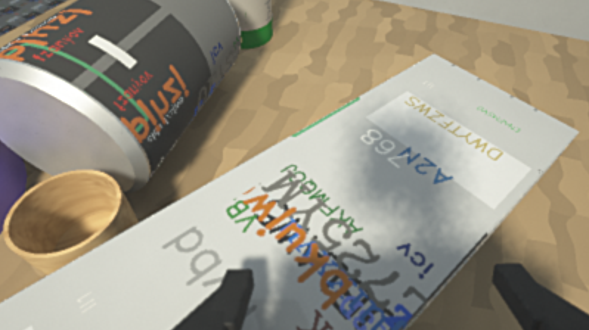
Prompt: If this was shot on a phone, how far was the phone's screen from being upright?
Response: ~50°

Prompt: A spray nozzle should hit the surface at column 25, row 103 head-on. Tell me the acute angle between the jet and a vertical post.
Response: ~90°

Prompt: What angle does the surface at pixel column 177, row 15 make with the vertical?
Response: ~48°

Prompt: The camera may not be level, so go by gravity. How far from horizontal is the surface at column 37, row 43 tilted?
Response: ~2°

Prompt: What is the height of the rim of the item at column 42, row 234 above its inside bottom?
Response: ~1 inch

